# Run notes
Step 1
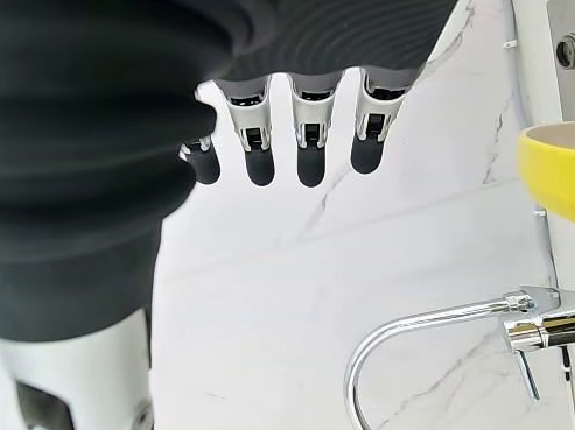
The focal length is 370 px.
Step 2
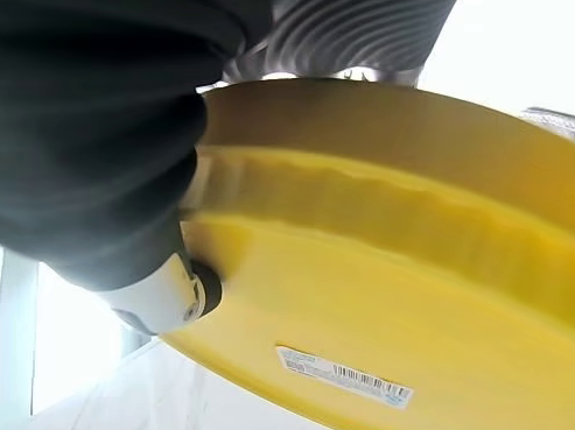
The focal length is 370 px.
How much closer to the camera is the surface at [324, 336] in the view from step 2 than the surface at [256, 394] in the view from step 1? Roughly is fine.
0.39 meters

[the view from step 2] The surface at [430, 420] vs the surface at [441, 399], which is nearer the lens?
The surface at [441, 399]

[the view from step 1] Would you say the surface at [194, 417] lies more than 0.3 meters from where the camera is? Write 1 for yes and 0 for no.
1

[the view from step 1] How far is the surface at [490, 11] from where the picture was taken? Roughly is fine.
Around 0.45 meters

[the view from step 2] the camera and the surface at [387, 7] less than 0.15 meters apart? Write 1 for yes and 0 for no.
1

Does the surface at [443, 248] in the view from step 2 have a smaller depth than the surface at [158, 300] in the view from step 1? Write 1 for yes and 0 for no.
1

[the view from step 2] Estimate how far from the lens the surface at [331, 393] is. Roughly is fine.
Around 0.17 meters

